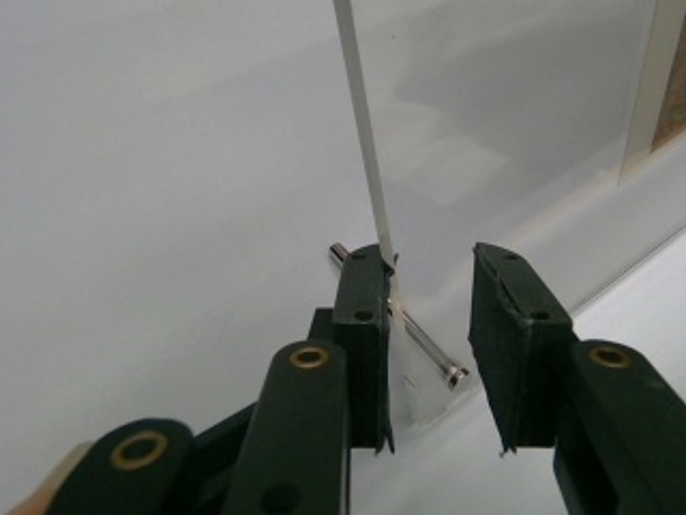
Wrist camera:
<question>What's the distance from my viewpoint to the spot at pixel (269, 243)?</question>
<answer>0.177 meters</answer>
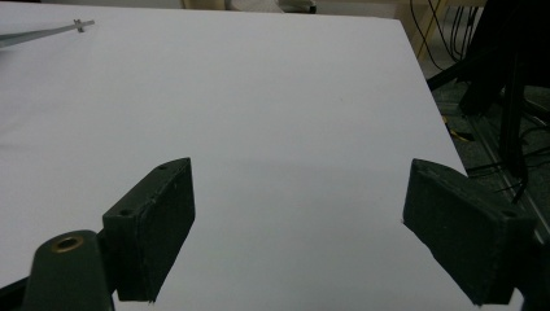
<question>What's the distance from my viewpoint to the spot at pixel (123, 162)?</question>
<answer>0.203 meters</answer>
